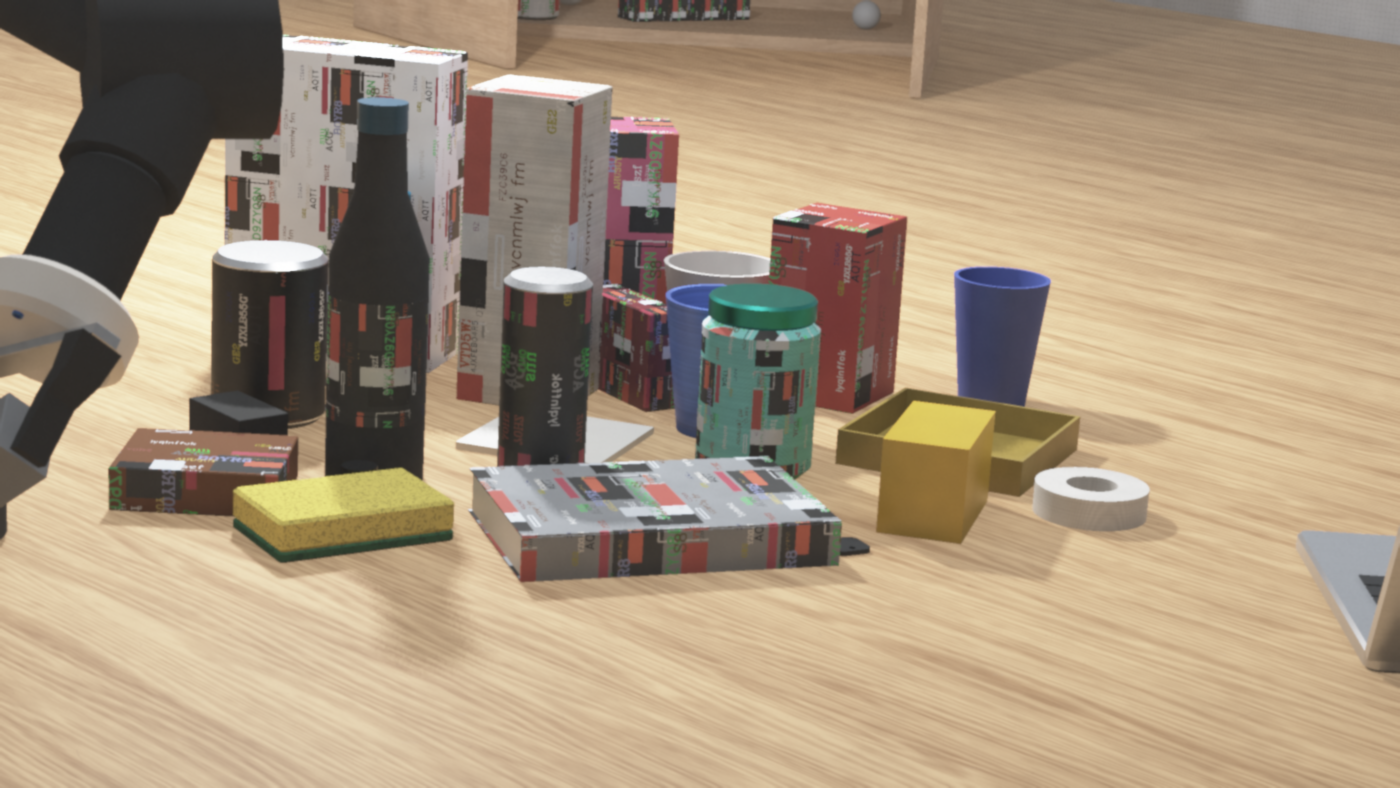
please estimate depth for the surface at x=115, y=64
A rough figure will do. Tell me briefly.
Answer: The surface at x=115, y=64 sits about 1.2 m away.
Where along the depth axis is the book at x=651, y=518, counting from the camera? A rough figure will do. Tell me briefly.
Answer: I'd estimate 1.5 m.
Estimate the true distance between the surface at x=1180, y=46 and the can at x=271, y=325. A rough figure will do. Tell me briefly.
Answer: Roughly 2.4 m.
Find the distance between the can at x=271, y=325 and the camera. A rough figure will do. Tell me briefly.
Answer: It's 1.7 m away.
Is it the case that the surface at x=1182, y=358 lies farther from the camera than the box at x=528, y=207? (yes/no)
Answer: Yes.
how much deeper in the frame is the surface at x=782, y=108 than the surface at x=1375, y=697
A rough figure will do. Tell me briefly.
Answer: That's about 1.7 m.
